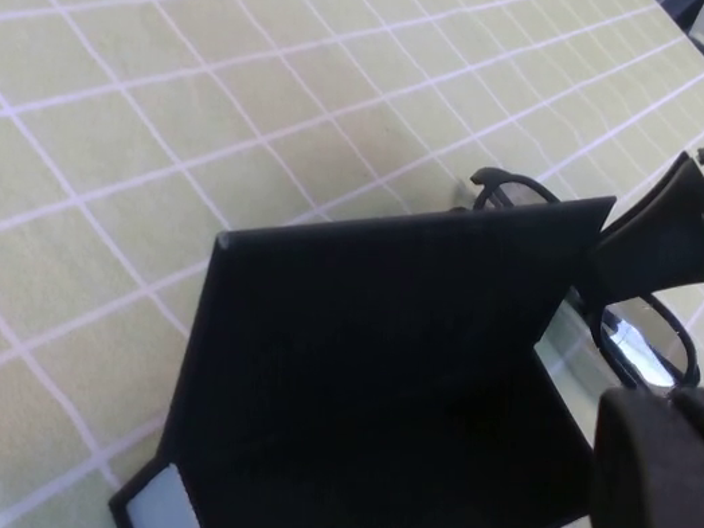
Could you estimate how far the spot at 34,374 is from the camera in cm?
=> 23.4
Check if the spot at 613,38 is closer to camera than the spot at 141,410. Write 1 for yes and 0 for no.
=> 0
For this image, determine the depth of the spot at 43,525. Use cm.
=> 21.4
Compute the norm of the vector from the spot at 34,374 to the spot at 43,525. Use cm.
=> 4.3
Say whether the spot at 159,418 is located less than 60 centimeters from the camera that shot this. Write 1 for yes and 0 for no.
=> 1
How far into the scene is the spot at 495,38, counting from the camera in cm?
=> 51.9
